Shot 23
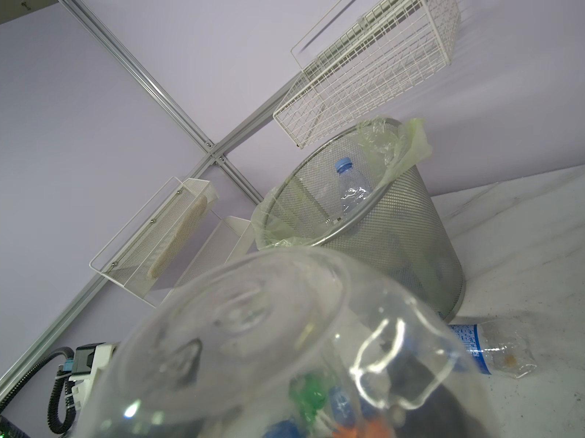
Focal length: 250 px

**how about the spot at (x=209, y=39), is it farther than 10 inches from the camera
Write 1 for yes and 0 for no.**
1

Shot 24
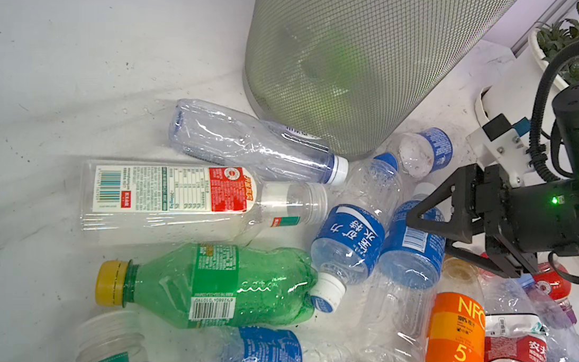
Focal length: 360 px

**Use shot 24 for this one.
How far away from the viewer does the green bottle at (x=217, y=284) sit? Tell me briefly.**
Roughly 10.8 inches from the viewpoint.

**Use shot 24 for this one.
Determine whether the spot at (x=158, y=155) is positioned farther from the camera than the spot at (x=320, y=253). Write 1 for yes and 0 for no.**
1

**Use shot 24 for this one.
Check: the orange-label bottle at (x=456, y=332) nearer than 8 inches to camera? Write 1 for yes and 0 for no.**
0

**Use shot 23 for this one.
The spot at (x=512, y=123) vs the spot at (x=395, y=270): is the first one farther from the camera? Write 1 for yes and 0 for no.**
1

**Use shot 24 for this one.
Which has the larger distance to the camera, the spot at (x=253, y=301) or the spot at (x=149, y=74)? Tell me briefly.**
I think the spot at (x=149, y=74).

